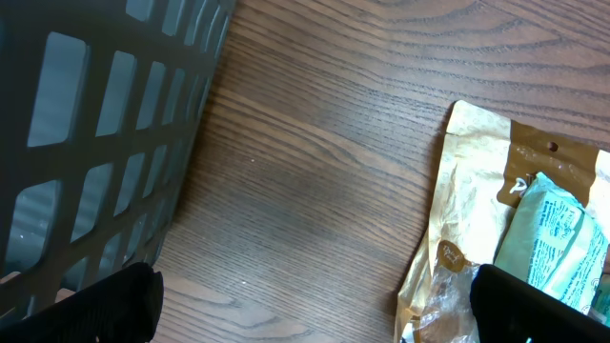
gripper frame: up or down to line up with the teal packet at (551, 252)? down
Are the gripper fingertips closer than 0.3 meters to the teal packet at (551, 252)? yep
